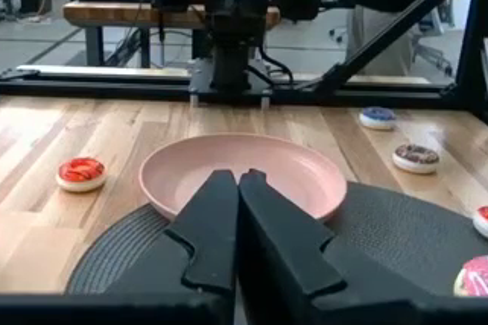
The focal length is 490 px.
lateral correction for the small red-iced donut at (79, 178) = Left.
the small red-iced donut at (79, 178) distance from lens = 49.0 cm.
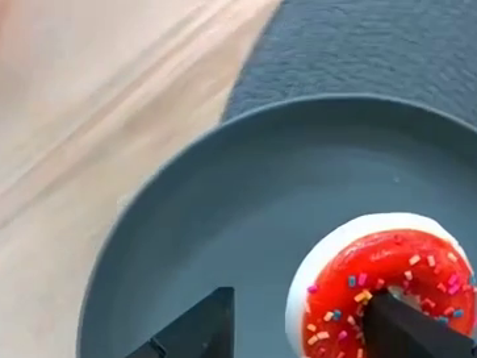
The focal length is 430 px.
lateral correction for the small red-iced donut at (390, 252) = Right.
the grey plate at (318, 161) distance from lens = 16.2 cm.
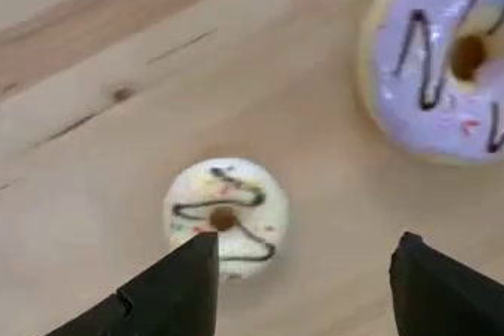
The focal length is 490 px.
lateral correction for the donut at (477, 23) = Right.
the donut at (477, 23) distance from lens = 16.4 cm.
